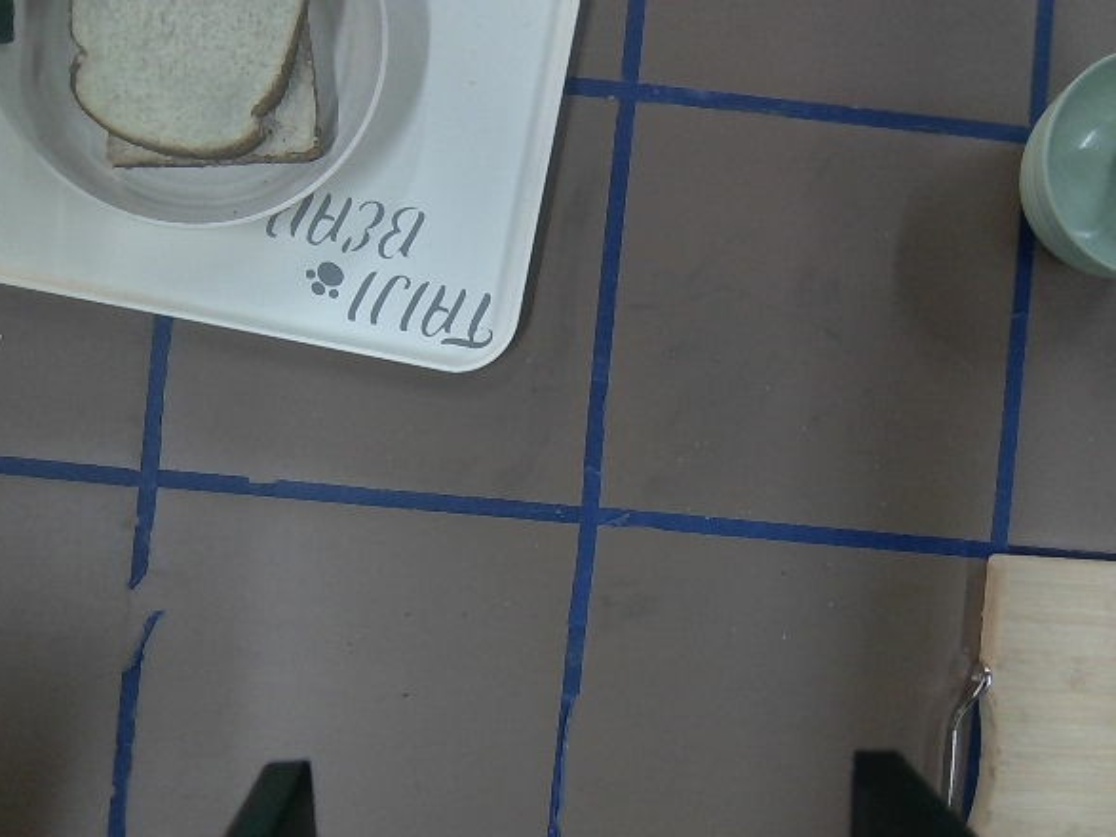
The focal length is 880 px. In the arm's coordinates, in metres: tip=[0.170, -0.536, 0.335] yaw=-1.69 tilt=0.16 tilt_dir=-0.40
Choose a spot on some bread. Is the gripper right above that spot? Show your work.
Bread: pixel (179, 77)
Where the gripper would land: (510, 587)
Offset right in the image: about -0.163 m
Offset up in the image: about 0.267 m
Image right, in the arm's axes = (cos(yaw), sin(yaw)) = (cos(-1.69), sin(-1.69)) = (-0.119, -0.993)
Image up, in the arm's axes = (-sin(yaw), cos(yaw)) = (0.993, -0.119)
Move = offset right * image right + offset up * image up = -0.163 * (-0.119, -0.993) + 0.267 * (0.993, -0.119) = (0.285, 0.130) m
Goal = tip + move = (0.170, -0.536) + (0.285, 0.130) = (0.455, -0.406) m
Length of the move = sqrt(0.285^2 + 0.130^2) = 0.313 m
Lined up (within 0.02 m)? 0.313 >= 0.02, so no
